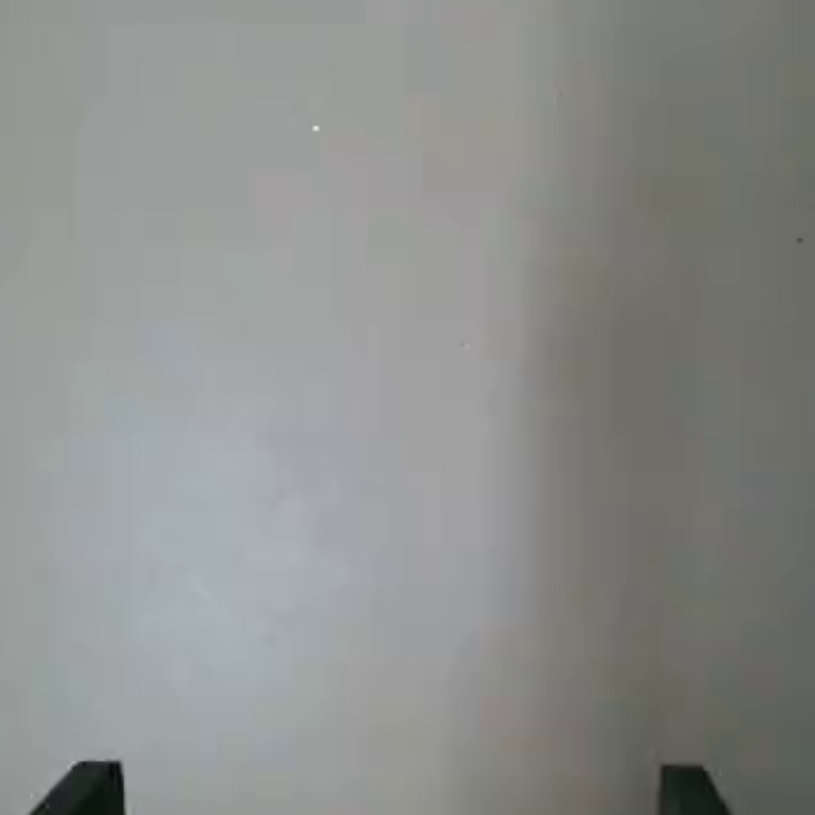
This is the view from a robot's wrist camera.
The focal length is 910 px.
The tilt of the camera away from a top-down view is 4°.
